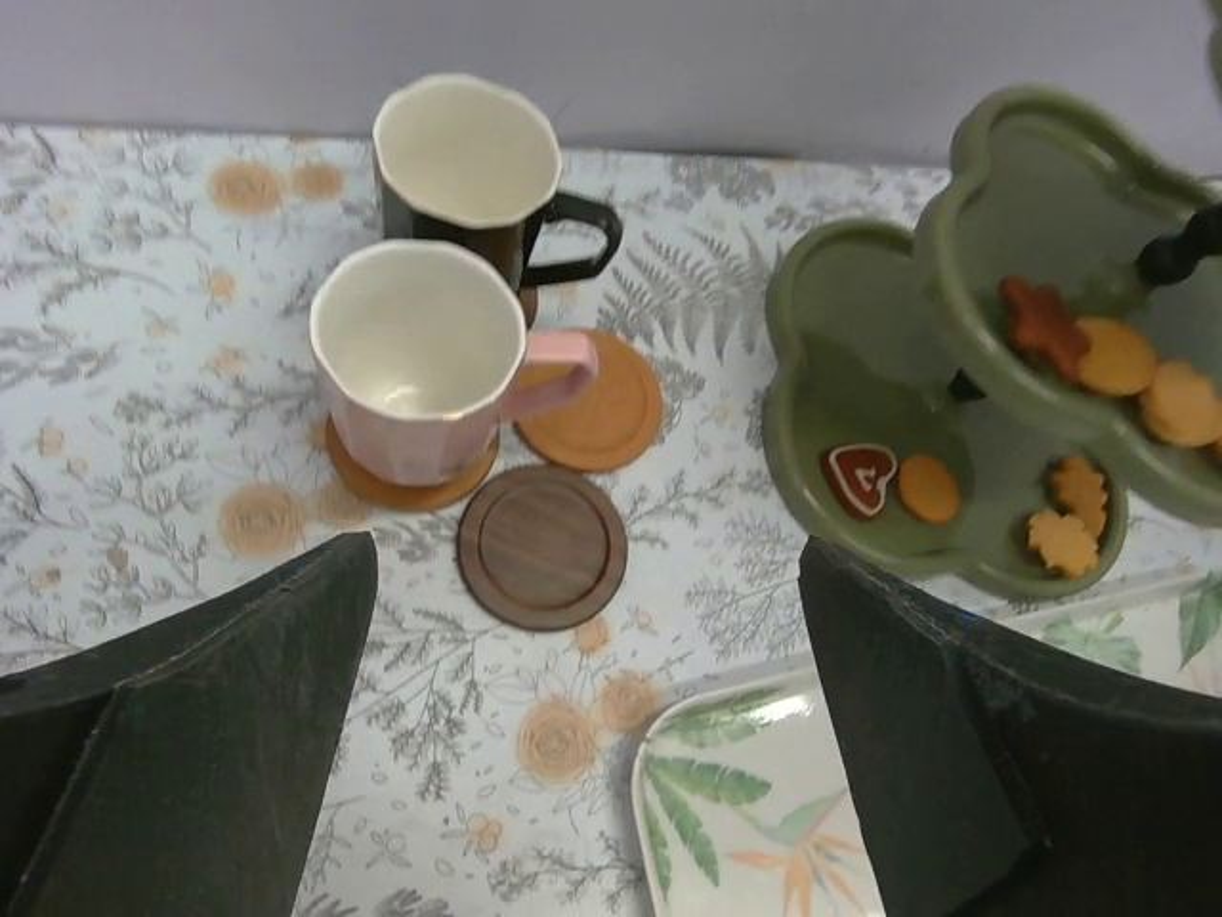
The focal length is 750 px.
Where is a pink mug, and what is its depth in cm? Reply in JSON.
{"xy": [422, 344], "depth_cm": 35.9}
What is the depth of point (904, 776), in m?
0.101
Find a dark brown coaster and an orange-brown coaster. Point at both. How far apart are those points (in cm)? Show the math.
Dark brown coaster: at (541, 533), depth ≈ 39.5 cm
Orange-brown coaster: at (604, 430), depth ≈ 42.4 cm
Difference across the image ≈ 6.5 cm
Depth difference = 42.4 - 39.5 = 2.9 cm
Straight-line distance = √(difference across the image² + depth difference²) = √(6.5² + 2.9²) = 7.1 cm
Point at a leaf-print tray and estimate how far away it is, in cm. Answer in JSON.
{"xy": [749, 830], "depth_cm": 36.7}
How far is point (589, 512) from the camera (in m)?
0.405
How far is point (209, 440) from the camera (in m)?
0.378
